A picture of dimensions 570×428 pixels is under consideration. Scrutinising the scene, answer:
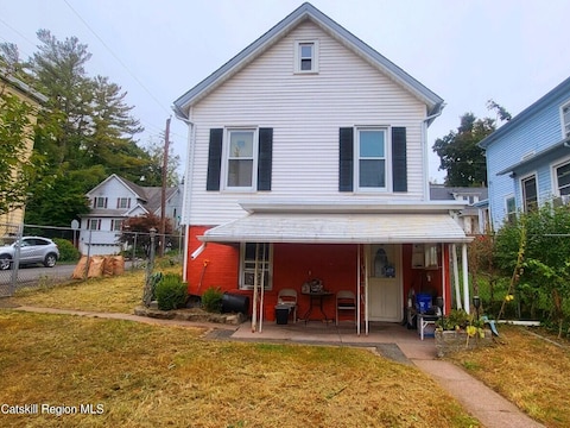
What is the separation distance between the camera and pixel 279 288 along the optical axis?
8432 millimetres

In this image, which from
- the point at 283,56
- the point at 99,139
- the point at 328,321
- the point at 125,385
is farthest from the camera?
the point at 99,139

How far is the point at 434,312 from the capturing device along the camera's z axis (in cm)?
688

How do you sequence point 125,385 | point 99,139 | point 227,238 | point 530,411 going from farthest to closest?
point 99,139 → point 227,238 → point 125,385 → point 530,411

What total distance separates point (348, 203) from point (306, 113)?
10.4ft

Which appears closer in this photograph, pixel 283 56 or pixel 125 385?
pixel 125 385

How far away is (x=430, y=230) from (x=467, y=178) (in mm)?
42078

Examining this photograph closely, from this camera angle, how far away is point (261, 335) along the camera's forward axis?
268 inches

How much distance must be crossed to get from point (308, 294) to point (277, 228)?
81.7 inches

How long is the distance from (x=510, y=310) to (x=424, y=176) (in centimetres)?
385

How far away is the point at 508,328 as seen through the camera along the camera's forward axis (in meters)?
6.95

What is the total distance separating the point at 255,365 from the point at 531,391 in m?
3.71

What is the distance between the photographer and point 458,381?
456 cm

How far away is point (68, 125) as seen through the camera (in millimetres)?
37876

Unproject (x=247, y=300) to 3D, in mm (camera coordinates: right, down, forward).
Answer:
(-930, 2185, 8412)

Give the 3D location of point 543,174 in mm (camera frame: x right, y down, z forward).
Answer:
(10460, -1610, 12772)

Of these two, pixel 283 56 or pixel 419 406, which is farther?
pixel 283 56

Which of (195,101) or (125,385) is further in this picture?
(195,101)

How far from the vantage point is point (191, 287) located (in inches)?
356

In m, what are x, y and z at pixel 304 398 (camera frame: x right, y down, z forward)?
(0.24, 2.17, 3.86)

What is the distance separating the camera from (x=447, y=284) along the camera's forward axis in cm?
687

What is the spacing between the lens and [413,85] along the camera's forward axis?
8.80 meters

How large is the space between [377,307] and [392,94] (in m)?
5.80
